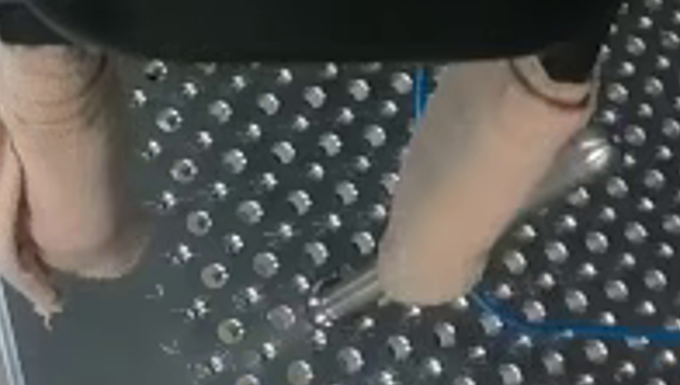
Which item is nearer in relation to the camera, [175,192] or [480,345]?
[175,192]

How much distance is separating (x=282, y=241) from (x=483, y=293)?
82mm

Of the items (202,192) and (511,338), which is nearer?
(202,192)

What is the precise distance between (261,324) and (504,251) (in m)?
0.108

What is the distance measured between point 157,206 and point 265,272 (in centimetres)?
4.6

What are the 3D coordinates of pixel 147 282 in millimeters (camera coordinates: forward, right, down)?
(356, -65, 31)

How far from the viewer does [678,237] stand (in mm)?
455

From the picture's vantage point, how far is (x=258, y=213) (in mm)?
383

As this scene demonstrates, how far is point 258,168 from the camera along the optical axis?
15.26 inches

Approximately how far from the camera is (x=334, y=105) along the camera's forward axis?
1.349 ft

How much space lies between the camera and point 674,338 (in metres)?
0.437

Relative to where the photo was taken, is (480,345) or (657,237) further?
(657,237)

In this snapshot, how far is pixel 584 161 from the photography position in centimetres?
24.9

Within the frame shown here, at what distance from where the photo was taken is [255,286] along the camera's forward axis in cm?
37.1

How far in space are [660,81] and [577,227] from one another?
0.288 ft

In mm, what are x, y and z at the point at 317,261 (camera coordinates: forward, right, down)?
(390, -8, 26)

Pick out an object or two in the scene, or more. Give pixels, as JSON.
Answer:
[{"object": "cable", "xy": [678, 331]}, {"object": "thin metal post", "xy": [574, 168]}]

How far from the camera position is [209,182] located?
1.240ft
